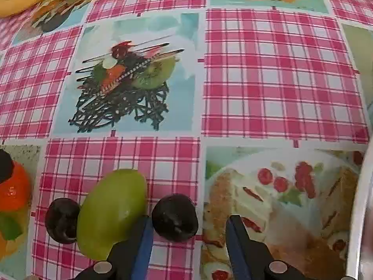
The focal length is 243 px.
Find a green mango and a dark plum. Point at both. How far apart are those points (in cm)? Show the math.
Green mango: pixel (111, 213), depth ≈ 11.6 cm
Dark plum: pixel (175, 217), depth ≈ 12.4 cm
Offset across the image ≈ 3.2 cm
Depth offset = 12.4 - 11.6 = 0.8 cm
Distance = √(offset across the image² + depth offset²) = √(3.2² + 0.8²) = 3.3 cm
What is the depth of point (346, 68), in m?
0.154
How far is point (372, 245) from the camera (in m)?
0.117
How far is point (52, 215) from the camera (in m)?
0.132
